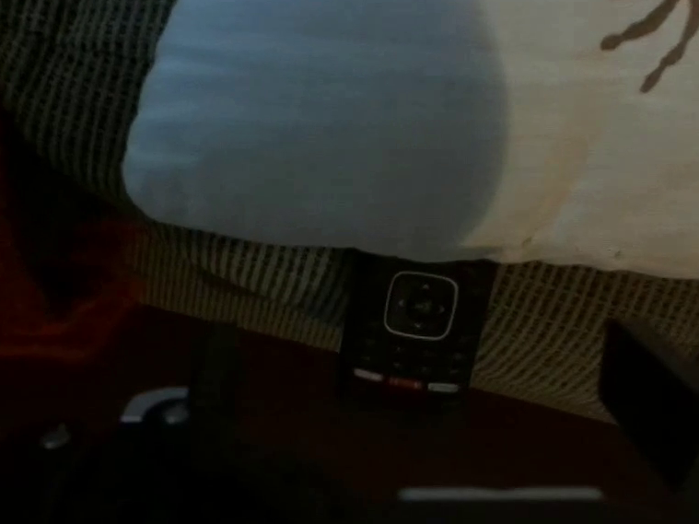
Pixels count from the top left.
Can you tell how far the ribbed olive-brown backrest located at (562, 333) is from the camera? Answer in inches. 11.1 in
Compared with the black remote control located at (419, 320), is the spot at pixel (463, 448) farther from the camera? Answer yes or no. Yes
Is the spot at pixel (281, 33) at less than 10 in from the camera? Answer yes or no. Yes
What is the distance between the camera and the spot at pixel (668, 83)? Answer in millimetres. 174 mm
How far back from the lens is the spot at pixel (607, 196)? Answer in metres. 0.182 m
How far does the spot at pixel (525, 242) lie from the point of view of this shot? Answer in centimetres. 19.0 cm
